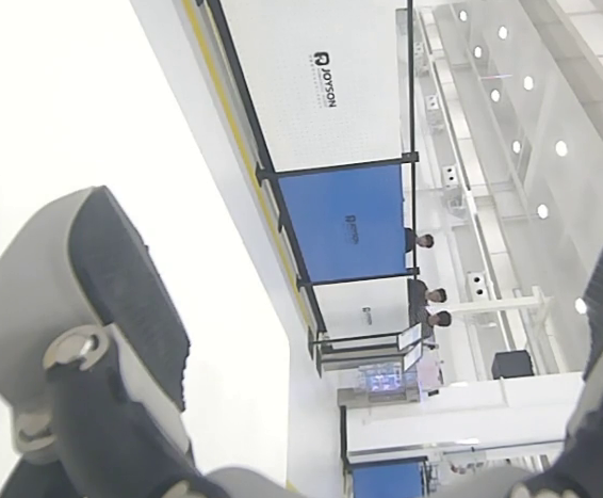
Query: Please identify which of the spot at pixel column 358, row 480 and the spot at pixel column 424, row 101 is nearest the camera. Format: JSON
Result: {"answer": "spot at pixel column 358, row 480"}
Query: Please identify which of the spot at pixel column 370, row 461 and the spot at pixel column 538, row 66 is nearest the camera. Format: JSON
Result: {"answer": "spot at pixel column 370, row 461"}
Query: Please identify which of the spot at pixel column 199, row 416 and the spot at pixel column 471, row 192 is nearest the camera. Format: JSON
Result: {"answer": "spot at pixel column 199, row 416"}
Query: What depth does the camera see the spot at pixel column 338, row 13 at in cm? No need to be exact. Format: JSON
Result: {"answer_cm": 213}
